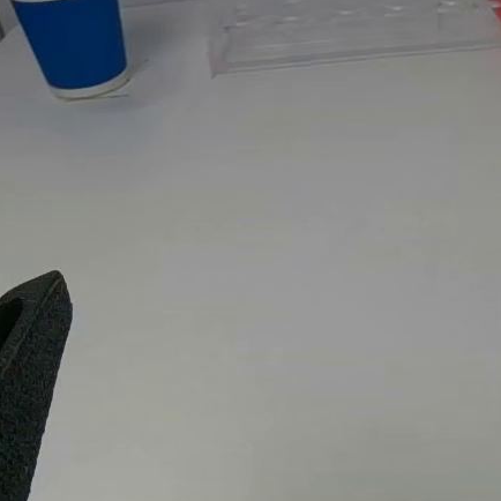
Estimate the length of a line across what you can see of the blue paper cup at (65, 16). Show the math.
Actual size ≈ 6.5 cm
Edge pixels: (25, 28), (118, 2)
Size in the image = √((118 − 25)² + (28 − 2)²) = 97 px
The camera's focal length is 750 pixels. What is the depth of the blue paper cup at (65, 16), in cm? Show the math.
Depth = focal length × actual size ÷ size in the image = 750 × 6.5 ÷ 97 = 50.3 cm
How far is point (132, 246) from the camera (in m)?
0.380
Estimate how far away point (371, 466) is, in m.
0.259
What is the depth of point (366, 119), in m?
0.459
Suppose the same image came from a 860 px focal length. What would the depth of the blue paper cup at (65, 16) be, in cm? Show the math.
Depth = focal length × actual size ÷ size in the image = 860 × 6.5 ÷ 97 = 57.6 cm
